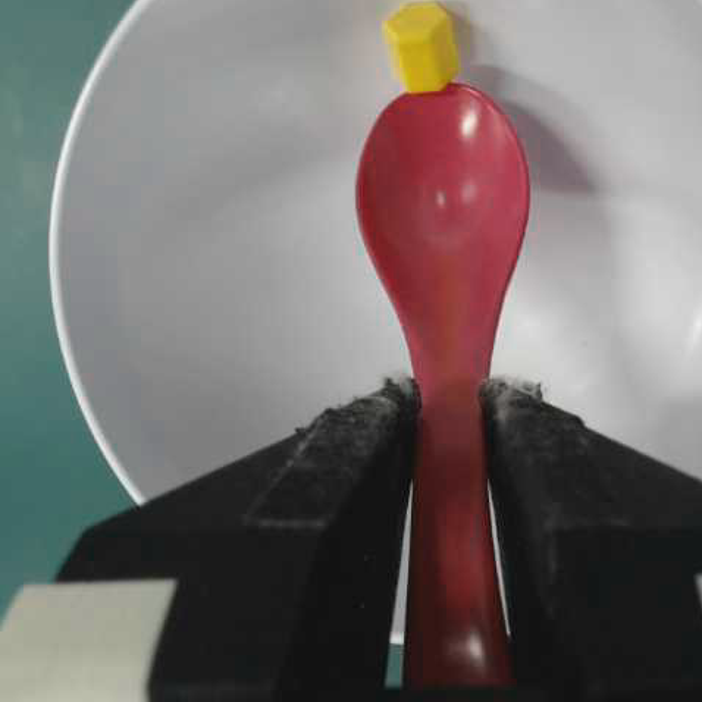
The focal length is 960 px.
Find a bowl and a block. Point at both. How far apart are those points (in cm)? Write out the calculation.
Bowl: pixel (178, 291), depth ≈ 22.1 cm
Block: pixel (422, 46), depth ≈ 19.2 cm
Gap in the image plane ≈ 7.4 cm
Depth gap = 22.1 - 19.2 = 2.9 cm
Straight-line distance = sqrt(gap in the image plane^2 + depth gap^2) = sqrt(7.4^2 + 2.9^2) = 7.9 cm
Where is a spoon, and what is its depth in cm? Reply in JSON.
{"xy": [444, 218], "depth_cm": 18.7}
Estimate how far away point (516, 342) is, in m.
0.24
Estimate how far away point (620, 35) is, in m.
0.20
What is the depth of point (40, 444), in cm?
27.9
